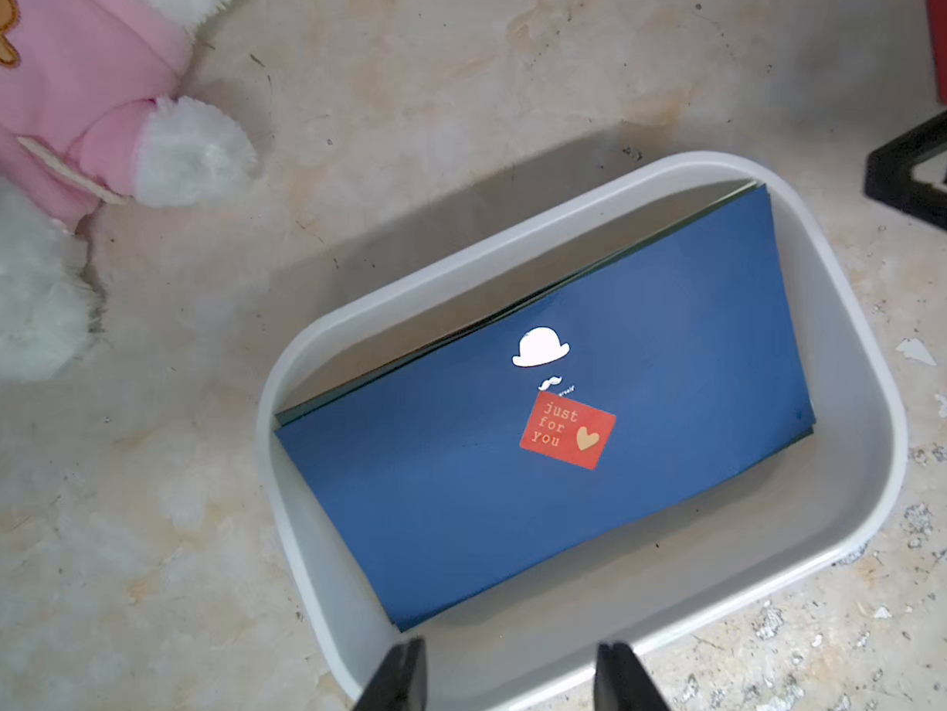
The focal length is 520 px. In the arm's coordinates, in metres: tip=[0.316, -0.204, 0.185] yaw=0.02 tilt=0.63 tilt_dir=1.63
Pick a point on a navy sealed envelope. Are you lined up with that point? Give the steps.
Navy sealed envelope: at (490, 503)
Going straight down, the gripper lands at: (529, 544)
Offset right in the picture ≈ -0.017 m
Offset up in the picture ≈ 0.018 m
Picture right, in the arm's axes = (cos(yaw), sin(yaw)) = (cos(0.02), sin(0.02)) = (1.000, 0.020)
Picture up, in the arm's axes = (-sin(yaw), cos(yaw)) = (-0.020, 1.000)
Move = offset right × picture right + offset up × picture up = -0.017 × (1.000, 0.020) + 0.018 × (-0.020, 1.000) = (-0.017, 0.018) m
Target = tip + move = (0.316, -0.204) + (-0.017, 0.018) = (0.299, -0.186) m
Distance to move = √((-0.017)² + 0.018²) = 0.025 m
Lined up (within 0.02 m)? 0.025 ≥ 0.02, so no
